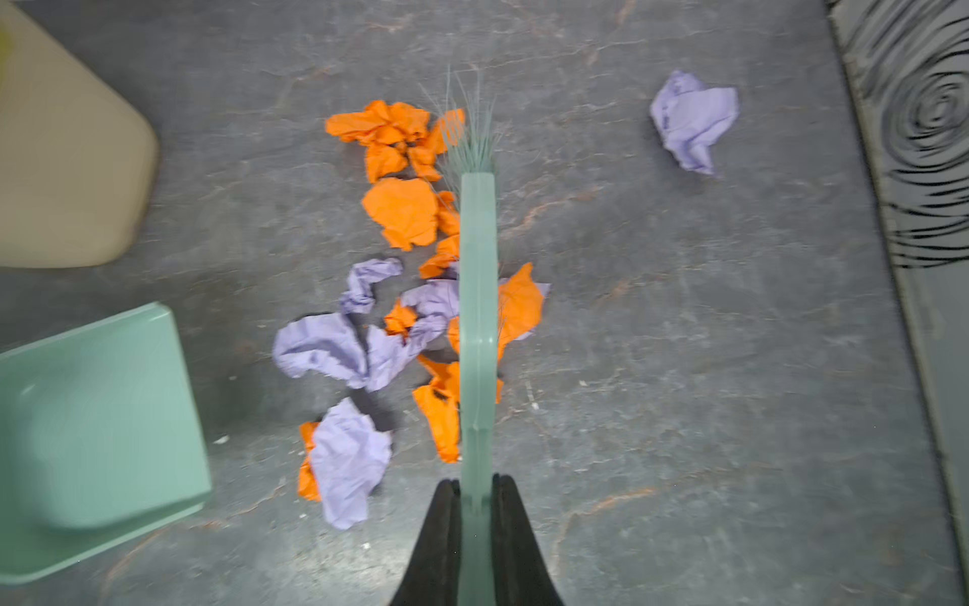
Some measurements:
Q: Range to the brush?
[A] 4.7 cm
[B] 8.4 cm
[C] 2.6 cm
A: B
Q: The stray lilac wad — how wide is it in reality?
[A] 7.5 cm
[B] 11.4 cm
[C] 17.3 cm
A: A
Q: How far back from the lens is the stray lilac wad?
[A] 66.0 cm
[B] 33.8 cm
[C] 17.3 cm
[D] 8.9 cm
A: B
